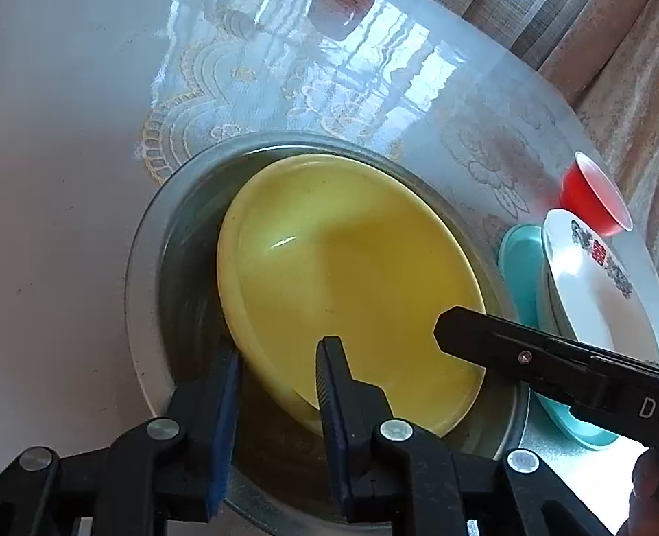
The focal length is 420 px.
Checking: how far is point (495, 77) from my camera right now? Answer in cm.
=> approximately 61.2 cm
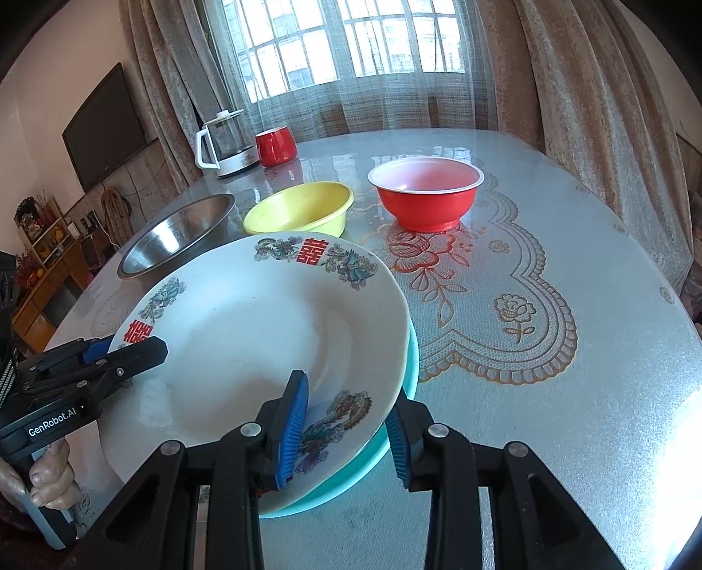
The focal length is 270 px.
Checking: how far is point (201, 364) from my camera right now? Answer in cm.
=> approximately 15.8 cm
